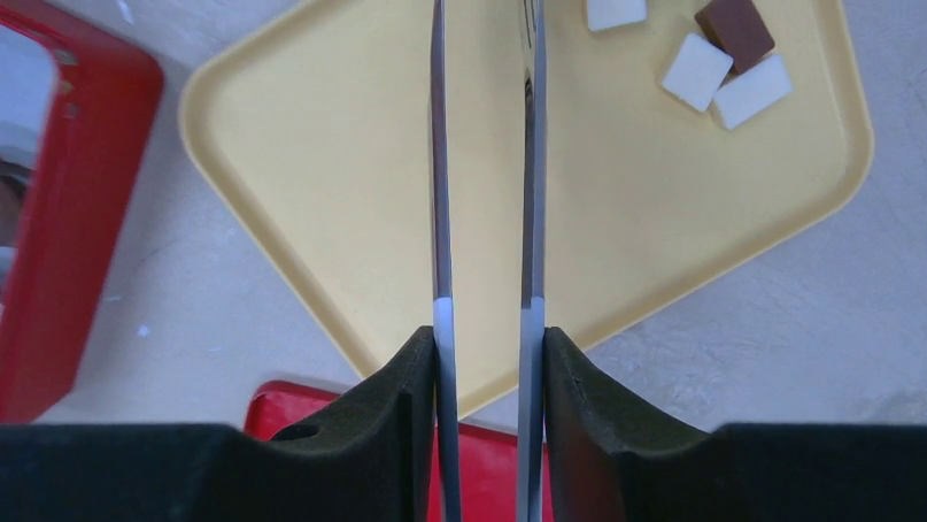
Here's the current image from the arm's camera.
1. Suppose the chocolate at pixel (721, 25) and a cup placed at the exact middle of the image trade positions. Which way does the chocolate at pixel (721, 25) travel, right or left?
Left
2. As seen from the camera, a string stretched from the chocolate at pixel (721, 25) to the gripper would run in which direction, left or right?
Left
